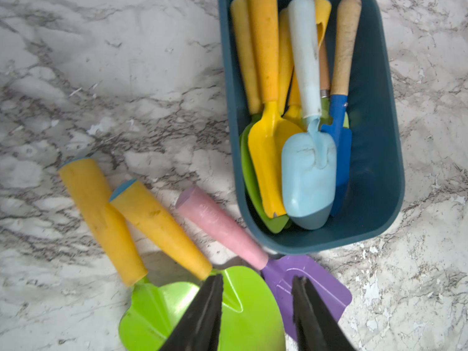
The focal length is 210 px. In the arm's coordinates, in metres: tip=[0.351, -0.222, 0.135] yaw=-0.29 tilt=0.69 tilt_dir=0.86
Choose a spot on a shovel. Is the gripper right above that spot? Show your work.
Shovel: at (196, 207)
Going straight down, the gripper lands at: (221, 243)
Offset right in the image ≈ -0.024 m
Offset up in the image ≈ 0.030 m
Image right, in the arm's axes = (cos(yaw), sin(yaw)) = (cos(-0.29), sin(-0.29)) = (0.958, -0.286)
Image up, in the arm's axes = (-sin(yaw), cos(yaw)) = (0.286, 0.958)
Move = offset right · image right + offset up · image up = -0.024 · (0.958, -0.286) + 0.030 · (0.286, 0.958) = (-0.014, 0.036) m
New position = tip + move = (0.351, -0.222) + (-0.014, 0.036) = (0.337, -0.186) m
Length of the move = √((-0.014)² + 0.036²) = 0.039 m
Lined up (within 0.02 m)? 0.039 ≥ 0.02, so no
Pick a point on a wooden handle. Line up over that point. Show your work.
Wooden handle: at (350, 4)
Going straight down, the gripper lands at: (221, 243)
Offset right in the image ≈ 0.115 m
Offset up in the image ≈ 0.215 m
Image right, in the arm's axes = (cos(yaw), sin(yaw)) = (cos(-0.29), sin(-0.29)) = (0.958, -0.286)
Image up, in the arm's axes = (-sin(yaw), cos(yaw)) = (0.286, 0.958)
Move = offset right · image right + offset up · image up = 0.115 · (0.958, -0.286) + 0.215 · (0.286, 0.958) = (0.172, 0.173) m
New position = tip + move = (0.351, -0.222) + (0.172, 0.173) = (0.523, -0.049) m
Length of the move = √(0.172² + 0.173²) = 0.244 m
Lined up before the move (within 0.02 m)? 0.244 ≥ 0.02, so no
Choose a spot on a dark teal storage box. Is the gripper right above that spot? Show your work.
Dark teal storage box: at (373, 200)
Going straight down, the gripper lands at: (221, 243)
Offset right in the image ≈ 0.152 m
Offset up in the image ≈ 0.035 m
Image right, in the arm's axes = (cos(yaw), sin(yaw)) = (cos(-0.29), sin(-0.29)) = (0.958, -0.286)
Image up, in the arm's axes = (-sin(yaw), cos(yaw)) = (0.286, 0.958)
Move = offset right · image right + offset up · image up = 0.152 · (0.958, -0.286) + 0.035 · (0.286, 0.958) = (0.156, -0.010) m
New position = tip + move = (0.351, -0.222) + (0.156, -0.010) = (0.507, -0.232) m
Length of the move = √(0.156² + (-0.010)²) = 0.156 m
Lined up (within 0.02 m)? 0.156 ≥ 0.02, so no
